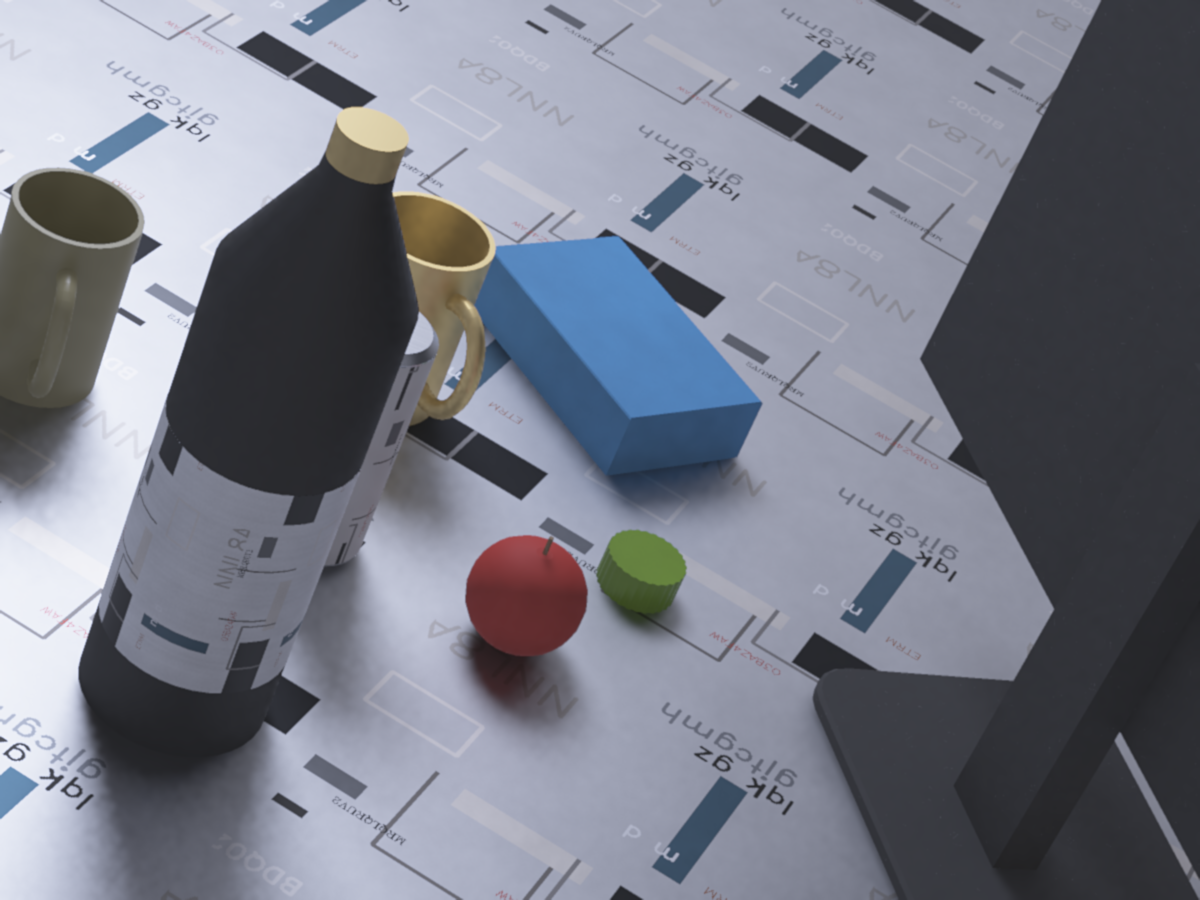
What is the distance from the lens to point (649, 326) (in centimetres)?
169.9

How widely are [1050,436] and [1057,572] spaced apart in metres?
0.069

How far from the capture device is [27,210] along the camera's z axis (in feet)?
4.977

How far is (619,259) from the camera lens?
1743 millimetres

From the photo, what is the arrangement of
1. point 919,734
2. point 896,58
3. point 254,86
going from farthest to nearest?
point 896,58 > point 254,86 > point 919,734

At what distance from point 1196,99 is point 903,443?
0.385 metres

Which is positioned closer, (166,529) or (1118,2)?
(166,529)

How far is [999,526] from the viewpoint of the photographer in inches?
68.46

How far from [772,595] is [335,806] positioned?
1.070ft

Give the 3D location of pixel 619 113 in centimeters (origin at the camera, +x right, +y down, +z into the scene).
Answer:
(1.2, -21.4, 196.0)

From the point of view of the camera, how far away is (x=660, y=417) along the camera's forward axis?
1636mm

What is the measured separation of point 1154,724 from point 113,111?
0.708 m

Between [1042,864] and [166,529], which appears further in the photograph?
[1042,864]

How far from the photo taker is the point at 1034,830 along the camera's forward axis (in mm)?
1474

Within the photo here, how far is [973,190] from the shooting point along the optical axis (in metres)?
2.044

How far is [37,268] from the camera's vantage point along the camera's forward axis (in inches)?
58.21

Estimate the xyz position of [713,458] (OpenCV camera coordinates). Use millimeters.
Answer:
(62, 5, 1689)
